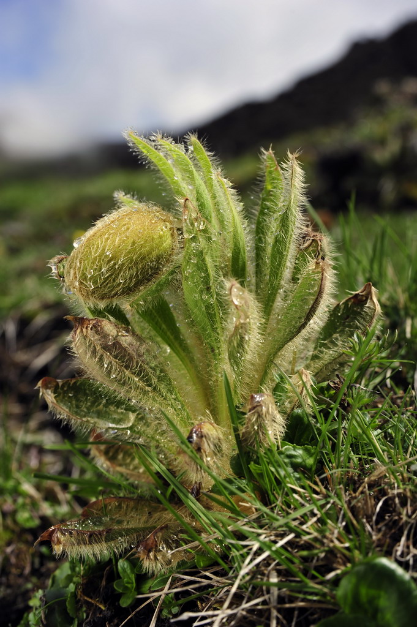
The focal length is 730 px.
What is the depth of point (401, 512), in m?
0.21
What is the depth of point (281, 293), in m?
0.26
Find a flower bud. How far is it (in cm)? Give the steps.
Pixel: (121, 254)
Endpoints: (68, 291), (171, 218)
Apparent span = sqrt((171 - 68)^2 + (291 - 218)^2) = 126 px
Physical span ≈ 4.0 cm
Distance = focal length * physical span / apparent span = 730 * 4.0 / 126 = 23.2 cm
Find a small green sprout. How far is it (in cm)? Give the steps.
Pixel: (196, 341)
Endpoints: (108, 554), (270, 150)
Apparent span = sqrt((270 - 108)^2 + (554 - 150)^2) = 435 px
Physical span ≈ 14.8 cm
Distance = focal length * physical span / apparent span = 730 * 14.8 / 435 = 24.8 cm
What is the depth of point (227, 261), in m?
0.25
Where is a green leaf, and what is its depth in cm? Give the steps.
Pixel: (202, 281)
Endpoints: (188, 201), (215, 361)
Apparent span = sqrt((215 - 188)^2 + (361 - 201)^2) = 162 px
Physical span ≈ 5.4 cm
Distance = focal length * physical span / apparent span = 730 * 5.4 / 162 = 24.3 cm
